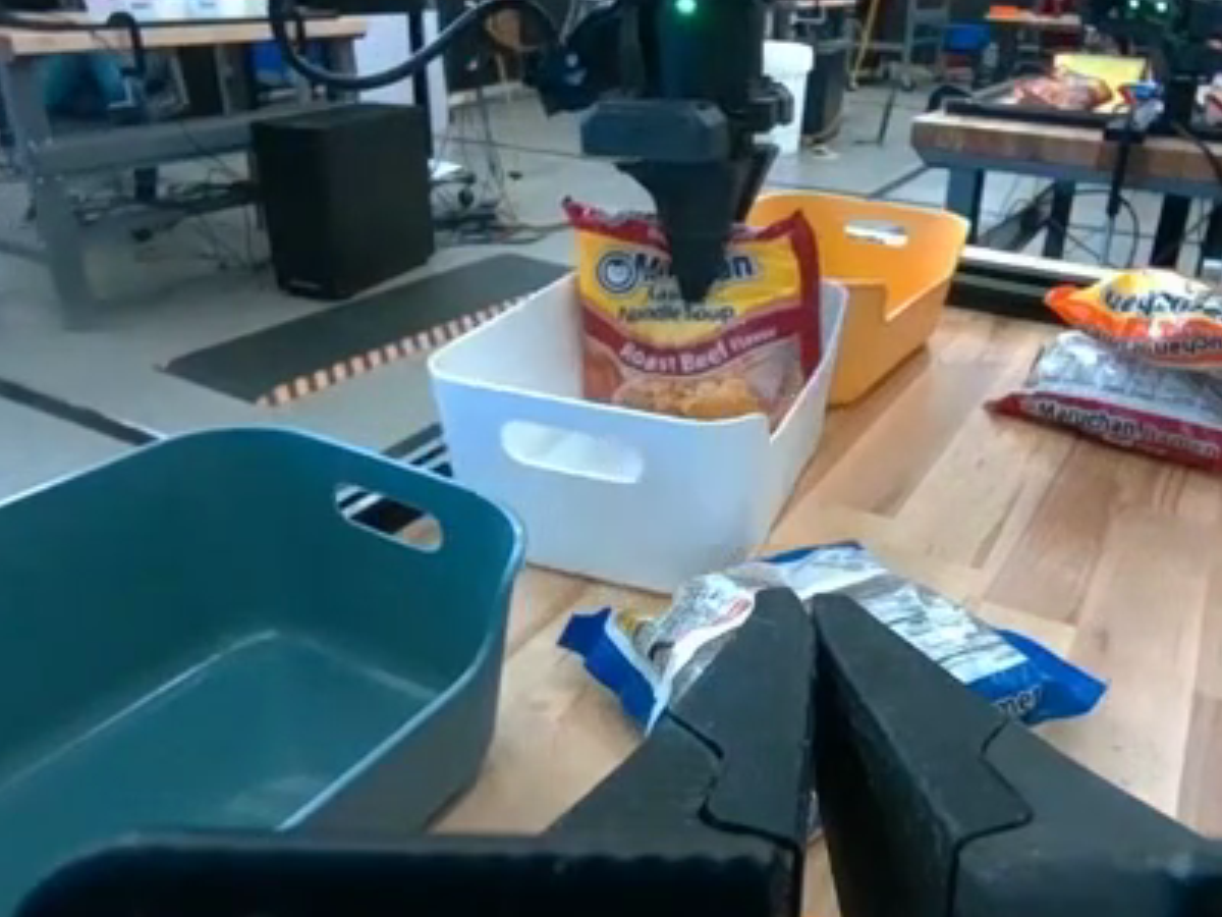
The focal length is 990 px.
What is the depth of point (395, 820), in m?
0.263
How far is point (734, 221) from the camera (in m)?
0.433
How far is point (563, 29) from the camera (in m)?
0.438
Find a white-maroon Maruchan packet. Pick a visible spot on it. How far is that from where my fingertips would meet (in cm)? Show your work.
Where the fingertips would meet: pixel (819, 640), depth ≈ 11.0 cm
White-maroon Maruchan packet: pixel (1134, 405), depth ≈ 52.6 cm
Ahead = object depth − fingertip depth = 52.6 − 11.0 = 41.6 cm
Right of the fingertips ≈ 20.7 cm
Down from the fingertips ≈ -5.2 cm
Straight-line distance = √(ahead² + right² + down²) = √(41.6² + 20.7² + (-5.2)²) = 46.8 cm
